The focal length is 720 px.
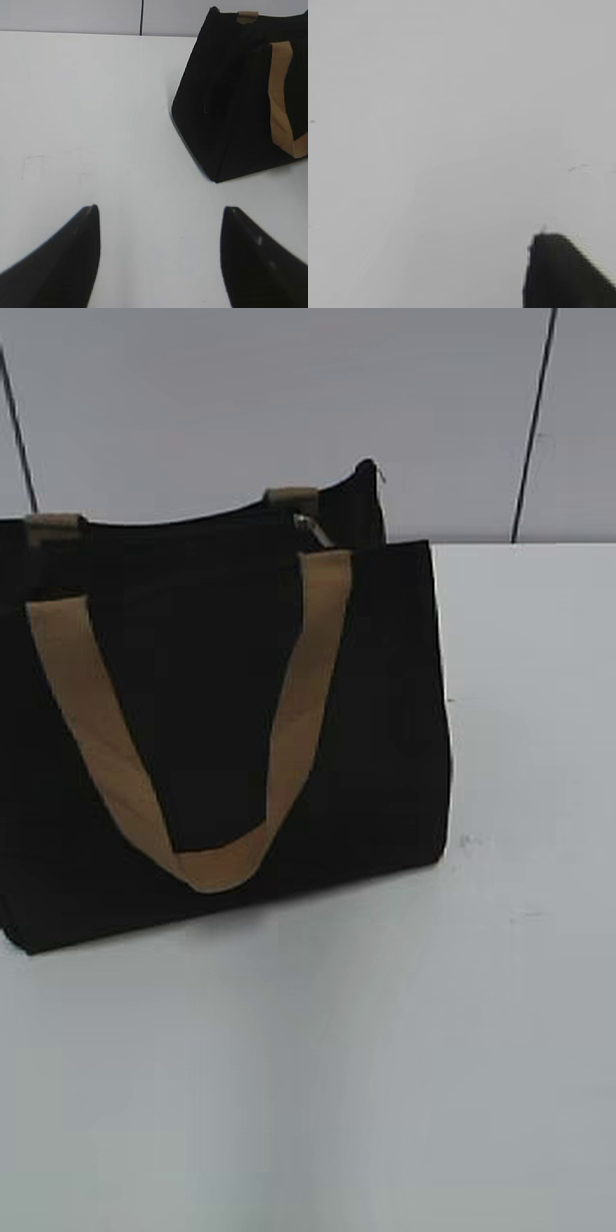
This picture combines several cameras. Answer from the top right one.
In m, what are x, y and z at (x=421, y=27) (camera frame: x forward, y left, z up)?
(0.429, 0.024, 0.075)

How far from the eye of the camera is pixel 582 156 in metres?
0.39

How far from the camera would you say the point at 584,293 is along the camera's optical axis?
99 millimetres

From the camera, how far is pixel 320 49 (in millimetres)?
413

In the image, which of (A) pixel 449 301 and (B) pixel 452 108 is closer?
(A) pixel 449 301

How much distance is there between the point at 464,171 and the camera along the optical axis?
37.6cm

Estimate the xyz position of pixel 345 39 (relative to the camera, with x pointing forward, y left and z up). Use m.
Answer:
(0.419, 0.068, 0.067)

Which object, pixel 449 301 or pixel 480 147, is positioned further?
pixel 480 147

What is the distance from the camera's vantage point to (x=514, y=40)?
0.43 meters

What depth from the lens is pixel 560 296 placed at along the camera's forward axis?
10.0 centimetres

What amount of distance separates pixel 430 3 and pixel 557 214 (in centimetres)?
15.7

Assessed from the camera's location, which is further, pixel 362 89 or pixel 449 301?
pixel 362 89

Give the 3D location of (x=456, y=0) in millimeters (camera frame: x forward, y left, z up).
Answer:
(444, 3, 94)

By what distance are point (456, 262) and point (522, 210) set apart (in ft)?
0.14

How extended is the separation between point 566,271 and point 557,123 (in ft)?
0.98

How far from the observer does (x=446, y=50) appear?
1.379 feet

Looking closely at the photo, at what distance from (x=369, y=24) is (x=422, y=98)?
2.50 inches

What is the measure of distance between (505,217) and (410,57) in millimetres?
114

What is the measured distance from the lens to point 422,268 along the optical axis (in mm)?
344

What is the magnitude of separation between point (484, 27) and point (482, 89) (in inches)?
1.88

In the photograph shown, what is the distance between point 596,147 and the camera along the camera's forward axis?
0.39 meters
